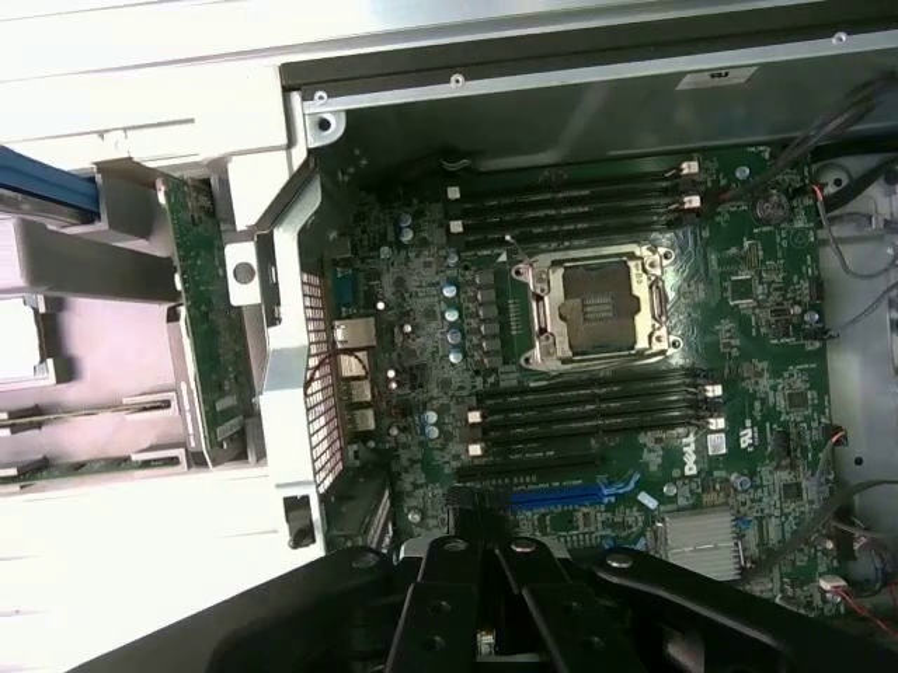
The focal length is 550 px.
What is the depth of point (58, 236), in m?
0.25
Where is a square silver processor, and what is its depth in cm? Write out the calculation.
Pixel: (597, 297)
Endpoints: (531, 313), (665, 300)
Span in pixels = √((665 − 531)² + (313 − 300)²) = 135 px
Real span ≈ 8.4 cm
Depth = focal length × real span ÷ span in pixels = 550 × 8.4 ÷ 135 = 34.2 cm
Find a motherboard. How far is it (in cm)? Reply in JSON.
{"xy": [587, 342], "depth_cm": 34.8}
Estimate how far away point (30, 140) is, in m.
0.37
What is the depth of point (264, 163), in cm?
20.3
